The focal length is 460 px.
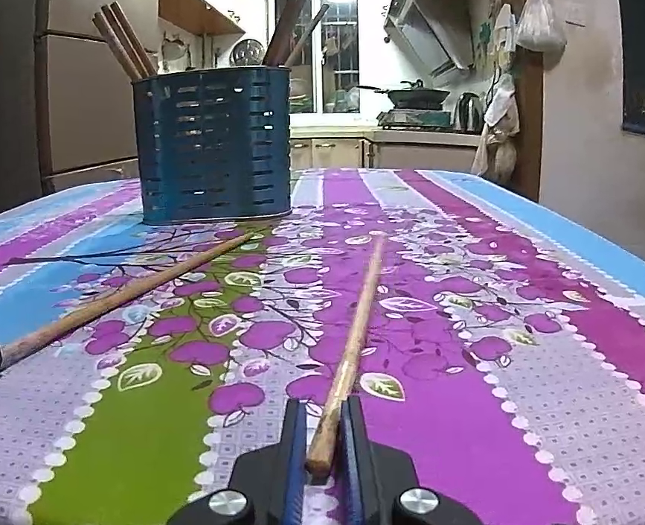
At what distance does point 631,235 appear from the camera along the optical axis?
1523 millimetres

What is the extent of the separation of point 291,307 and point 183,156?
0.778 feet

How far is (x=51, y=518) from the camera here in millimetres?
87

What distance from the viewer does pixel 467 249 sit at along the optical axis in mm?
312

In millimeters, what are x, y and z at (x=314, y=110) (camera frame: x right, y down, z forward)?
(-68, -1273, 3683)

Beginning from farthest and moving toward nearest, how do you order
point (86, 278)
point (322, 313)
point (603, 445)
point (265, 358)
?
1. point (86, 278)
2. point (322, 313)
3. point (265, 358)
4. point (603, 445)

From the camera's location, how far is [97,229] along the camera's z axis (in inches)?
16.13

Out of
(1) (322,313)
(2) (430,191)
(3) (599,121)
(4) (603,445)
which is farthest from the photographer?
(3) (599,121)

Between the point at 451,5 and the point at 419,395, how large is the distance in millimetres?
2529

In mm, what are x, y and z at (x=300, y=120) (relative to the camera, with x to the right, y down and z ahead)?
(-179, -1154, 3582)

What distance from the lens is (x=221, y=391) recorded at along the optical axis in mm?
150

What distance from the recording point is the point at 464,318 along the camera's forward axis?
0.673 feet

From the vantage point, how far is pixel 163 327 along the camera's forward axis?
19.9 cm

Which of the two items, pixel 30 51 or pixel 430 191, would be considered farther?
pixel 30 51

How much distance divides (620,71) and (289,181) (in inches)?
63.61

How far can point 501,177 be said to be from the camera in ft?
5.137

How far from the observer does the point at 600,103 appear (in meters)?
1.386

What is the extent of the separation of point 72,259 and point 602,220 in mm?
1747

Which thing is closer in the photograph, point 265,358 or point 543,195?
point 265,358

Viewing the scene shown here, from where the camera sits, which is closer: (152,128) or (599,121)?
(152,128)

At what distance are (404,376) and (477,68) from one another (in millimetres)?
2329

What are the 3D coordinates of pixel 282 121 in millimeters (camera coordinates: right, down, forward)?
(-36, -128, 400)
